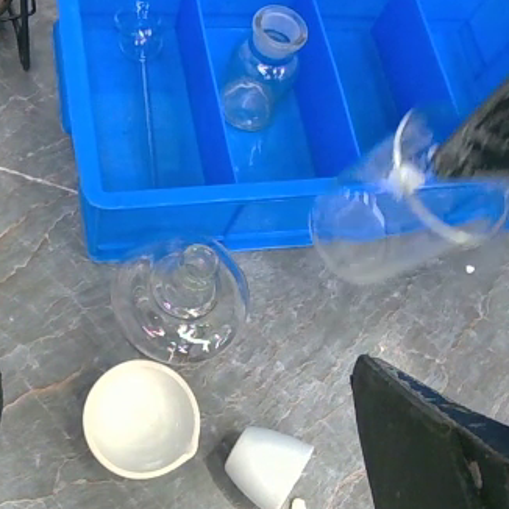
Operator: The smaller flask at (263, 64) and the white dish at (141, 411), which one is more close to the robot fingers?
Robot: white dish
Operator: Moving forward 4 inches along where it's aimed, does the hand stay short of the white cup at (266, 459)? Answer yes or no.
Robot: No
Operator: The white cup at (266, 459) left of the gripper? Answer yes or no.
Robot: No
